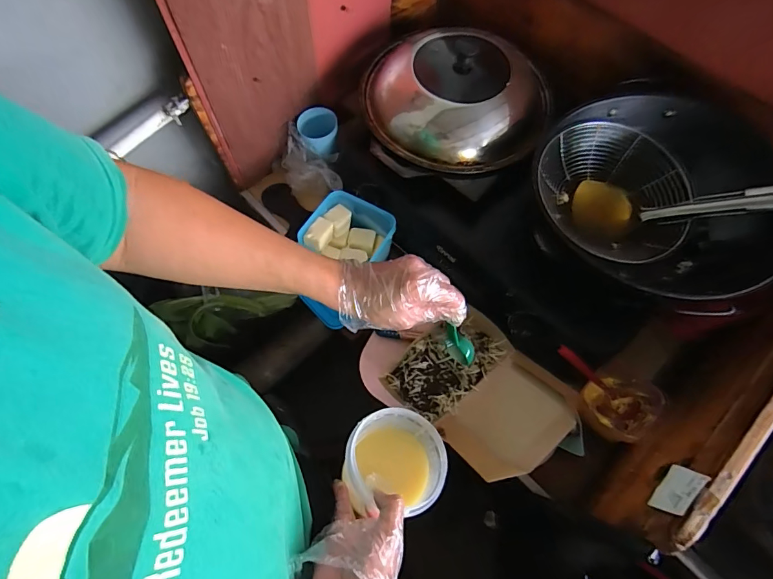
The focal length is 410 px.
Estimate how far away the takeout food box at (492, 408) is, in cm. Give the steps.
Edges: (414, 340), (547, 460)
Actual span ≈ 26.7 cm
Span in pixels = √((547 - 414)² + (460 - 340)²) = 179 px
Distance = focal length × actual span / span in pixels = 410 × 26.7 / 179 = 61.2 cm
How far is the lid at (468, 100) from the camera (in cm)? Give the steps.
Edges: (362, 99), (551, 99)
Actual span ≈ 31.5 cm
Span in pixels = 551 - 362 = 189 px
Distance = focal length × actual span / span in pixels = 410 × 31.5 / 189 = 68.3 cm
